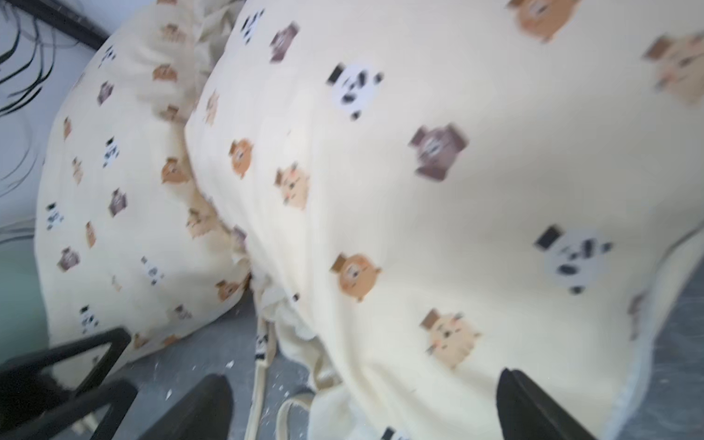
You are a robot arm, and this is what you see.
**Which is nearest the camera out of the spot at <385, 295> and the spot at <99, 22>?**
The spot at <385, 295>.

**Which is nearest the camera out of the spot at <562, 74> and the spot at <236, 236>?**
The spot at <562, 74>.

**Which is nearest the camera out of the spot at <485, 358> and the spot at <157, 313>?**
The spot at <485, 358>.

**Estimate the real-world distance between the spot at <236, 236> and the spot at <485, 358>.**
0.239 m.

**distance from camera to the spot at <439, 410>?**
0.187 m.

